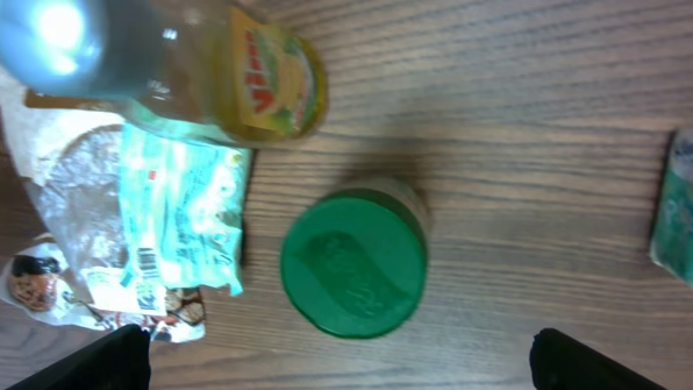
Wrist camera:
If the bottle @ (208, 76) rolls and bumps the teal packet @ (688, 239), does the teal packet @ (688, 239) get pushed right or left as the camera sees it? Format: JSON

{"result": "right"}

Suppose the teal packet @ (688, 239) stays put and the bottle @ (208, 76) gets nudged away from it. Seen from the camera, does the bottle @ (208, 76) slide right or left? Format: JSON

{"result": "left"}

